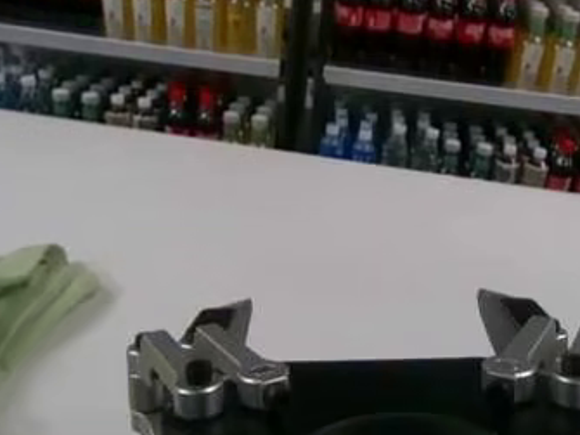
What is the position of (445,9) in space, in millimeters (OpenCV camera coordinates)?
(358, -476, 1261)

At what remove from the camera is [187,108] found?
1.464 metres

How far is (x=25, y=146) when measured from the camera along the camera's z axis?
0.642 m

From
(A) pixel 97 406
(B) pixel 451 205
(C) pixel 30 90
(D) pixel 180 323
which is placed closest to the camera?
(A) pixel 97 406

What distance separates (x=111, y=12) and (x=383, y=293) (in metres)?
1.173

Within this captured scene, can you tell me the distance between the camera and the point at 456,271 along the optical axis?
0.490m

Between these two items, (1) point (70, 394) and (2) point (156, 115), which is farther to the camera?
(2) point (156, 115)

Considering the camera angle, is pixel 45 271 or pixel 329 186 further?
pixel 329 186

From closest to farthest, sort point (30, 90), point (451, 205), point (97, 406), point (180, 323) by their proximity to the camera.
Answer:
1. point (97, 406)
2. point (180, 323)
3. point (451, 205)
4. point (30, 90)

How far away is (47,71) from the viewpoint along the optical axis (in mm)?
1556

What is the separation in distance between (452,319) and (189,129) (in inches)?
44.62

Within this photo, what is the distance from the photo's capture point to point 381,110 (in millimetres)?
1546

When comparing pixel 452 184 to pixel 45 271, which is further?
pixel 452 184

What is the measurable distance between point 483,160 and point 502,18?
33.7 centimetres

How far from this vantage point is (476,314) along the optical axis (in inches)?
17.28

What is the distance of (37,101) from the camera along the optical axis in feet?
4.908

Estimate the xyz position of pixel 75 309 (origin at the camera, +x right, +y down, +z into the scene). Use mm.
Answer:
(-147, 63, 420)

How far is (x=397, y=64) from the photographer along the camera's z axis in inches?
52.58

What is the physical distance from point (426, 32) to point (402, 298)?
39.39 inches

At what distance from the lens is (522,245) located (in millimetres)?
535

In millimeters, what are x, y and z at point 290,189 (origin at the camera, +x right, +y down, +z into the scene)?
(2, -29, 598)

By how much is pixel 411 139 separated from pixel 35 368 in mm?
1200

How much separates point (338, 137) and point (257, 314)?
103.7cm
